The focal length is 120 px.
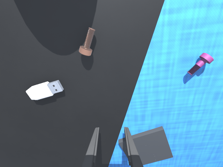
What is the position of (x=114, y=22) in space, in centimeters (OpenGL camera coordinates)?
(0.3, 5.4, -10.9)

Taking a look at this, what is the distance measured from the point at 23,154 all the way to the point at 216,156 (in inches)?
11.90

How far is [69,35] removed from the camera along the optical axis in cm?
11.3

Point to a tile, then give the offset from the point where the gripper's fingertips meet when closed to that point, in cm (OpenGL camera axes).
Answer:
(150,145), offset (5.5, -3.4, -2.8)

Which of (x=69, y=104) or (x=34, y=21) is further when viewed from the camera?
(x=69, y=104)

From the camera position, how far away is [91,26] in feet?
0.36

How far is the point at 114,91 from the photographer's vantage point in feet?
0.46

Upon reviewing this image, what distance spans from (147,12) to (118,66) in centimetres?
5.4

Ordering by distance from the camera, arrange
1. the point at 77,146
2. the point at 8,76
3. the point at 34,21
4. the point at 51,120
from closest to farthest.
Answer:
the point at 34,21
the point at 8,76
the point at 51,120
the point at 77,146

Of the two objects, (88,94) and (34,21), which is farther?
(88,94)

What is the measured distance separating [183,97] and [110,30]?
0.374 feet

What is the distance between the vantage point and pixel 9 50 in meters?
0.12

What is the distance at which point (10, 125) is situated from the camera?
16.2cm

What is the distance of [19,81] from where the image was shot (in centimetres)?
13.3

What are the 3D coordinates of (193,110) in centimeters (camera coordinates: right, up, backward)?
(10.3, -3.4, -15.6)

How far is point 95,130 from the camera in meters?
0.14

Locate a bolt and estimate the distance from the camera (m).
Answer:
(87, 43), 0.109 m

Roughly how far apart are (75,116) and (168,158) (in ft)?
0.50

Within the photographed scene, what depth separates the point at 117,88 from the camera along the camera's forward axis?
139 mm

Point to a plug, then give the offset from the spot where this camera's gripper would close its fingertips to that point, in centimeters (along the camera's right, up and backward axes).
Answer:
(44, 90), offset (-7.0, 4.7, 1.8)
